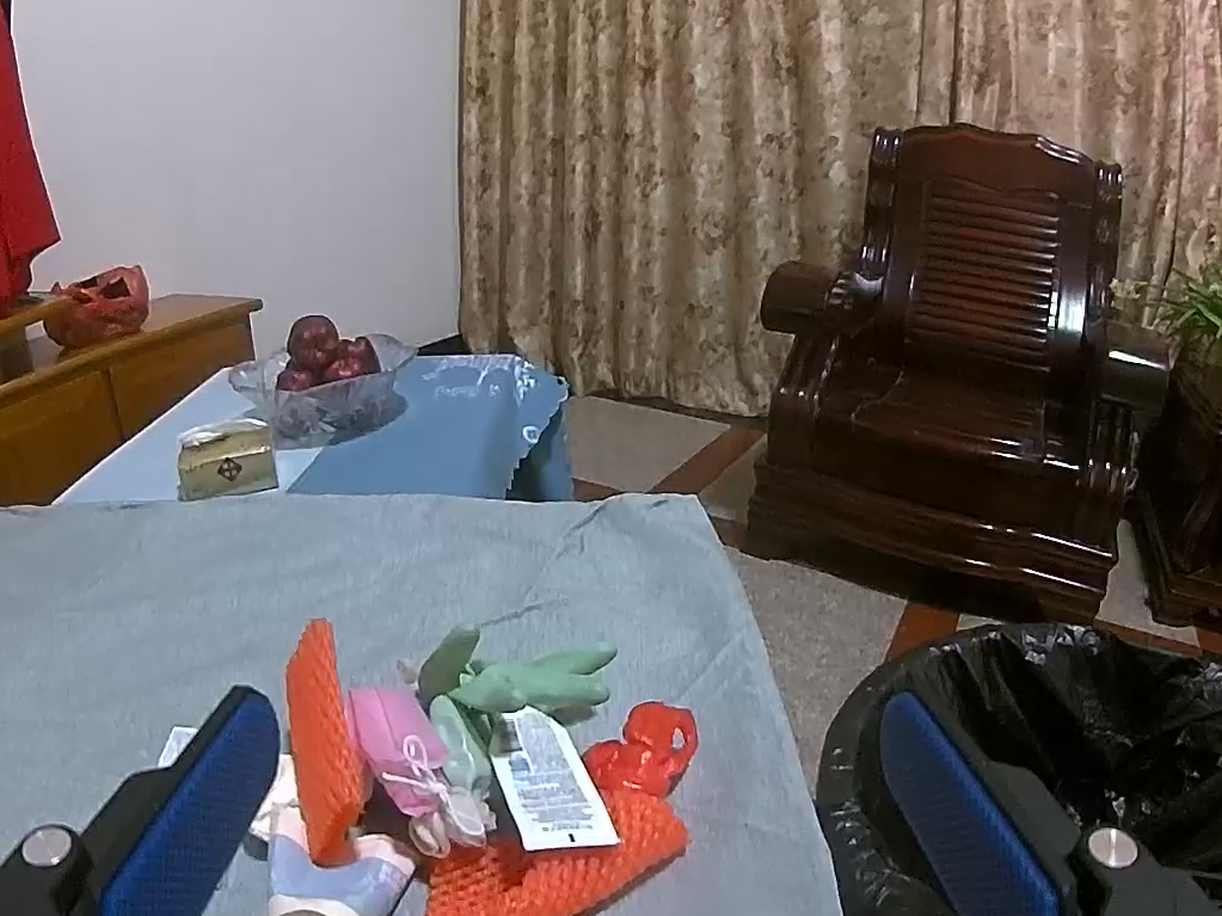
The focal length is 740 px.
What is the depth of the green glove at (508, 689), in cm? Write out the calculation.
Physical span ≈ 8.1 cm
Edges: (451, 698), (594, 676)
Span in the image = √((594 - 451)² + (698 - 676)²) = 145 px
Depth = focal length × physical span / span in the image = 740 × 8.1 / 145 = 41.3 cm
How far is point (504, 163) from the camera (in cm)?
251.0
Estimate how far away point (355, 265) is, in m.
2.313
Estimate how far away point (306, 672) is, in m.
0.379
